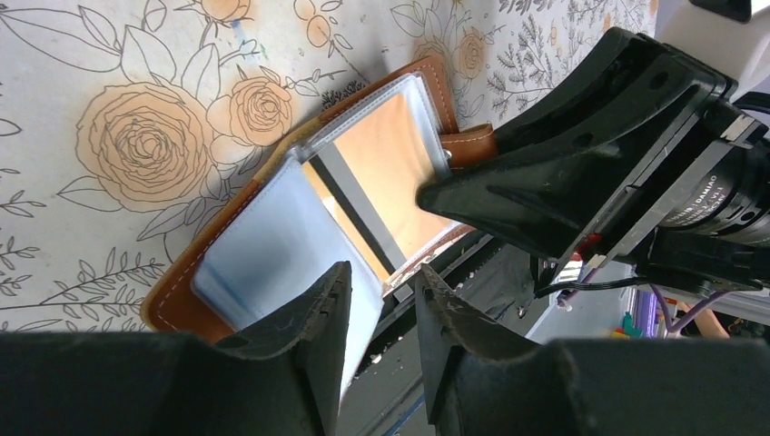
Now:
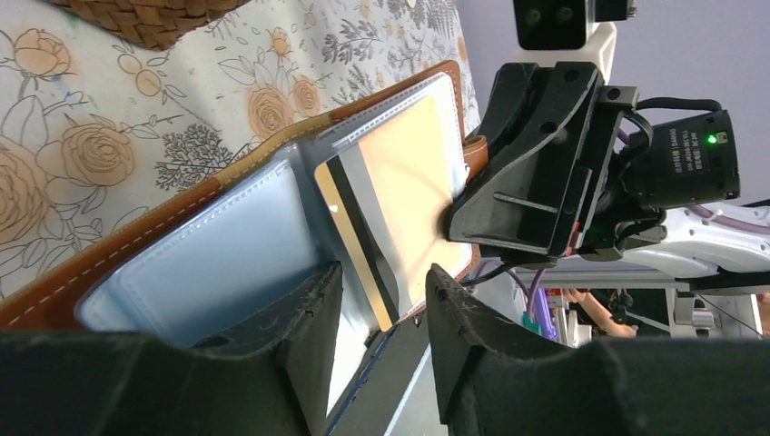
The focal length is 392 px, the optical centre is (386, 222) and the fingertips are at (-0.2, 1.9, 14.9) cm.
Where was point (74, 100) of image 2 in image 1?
[247, 49]
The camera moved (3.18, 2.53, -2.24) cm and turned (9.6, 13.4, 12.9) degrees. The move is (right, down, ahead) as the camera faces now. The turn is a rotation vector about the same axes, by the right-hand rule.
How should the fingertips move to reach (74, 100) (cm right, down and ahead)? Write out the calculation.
Match in image 1: (247, 49)
Lens distortion: small
Without the rotation = (247, 49) rotated by (-9.6, -13.4, -12.9) degrees = (112, 153)
Disparity in y = 153 − 100 = 53 px
Pixels from centre = 153 − 222 = -69 px
Depth = (focal length × move down − pixels from centre × move ahead) / disparity = (392 × 2.53 − (-69) × (-2.24)) / 53 = (991.76 − 154.56) / 53 = 837.2 / 53 = 15.8 cm
Right of the camera ≈ -12.8 cm
Down from the camera ≈ -5.0 cm
Offset = (right, down, depth) − fingertips = (-12.8, -5.0, 15.8) − (-0.2, 1.9, 14.9) = (-12.6, -6.9, 0.9) cm
Between the fingers? no
